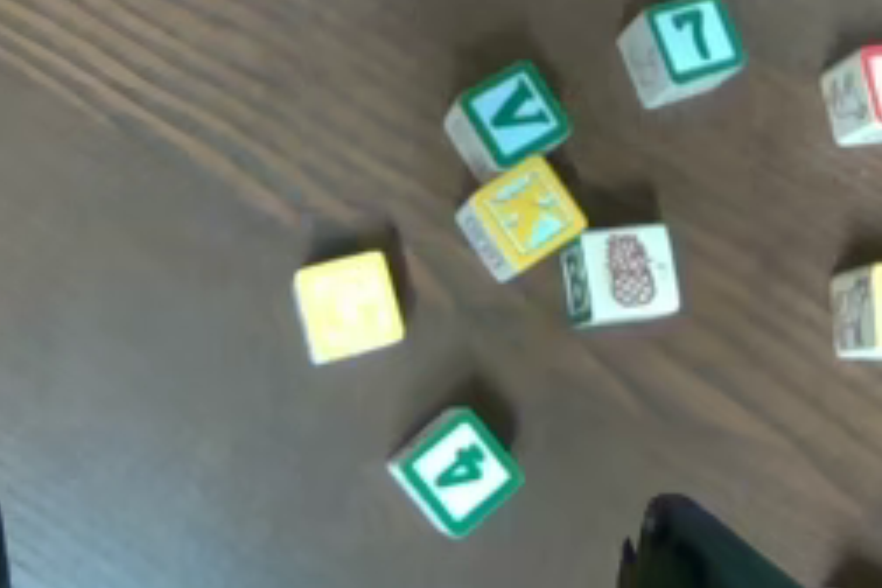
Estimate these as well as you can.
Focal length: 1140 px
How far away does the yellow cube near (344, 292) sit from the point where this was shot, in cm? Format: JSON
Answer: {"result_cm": 37}
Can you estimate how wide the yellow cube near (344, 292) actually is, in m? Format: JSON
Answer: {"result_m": 0.03}
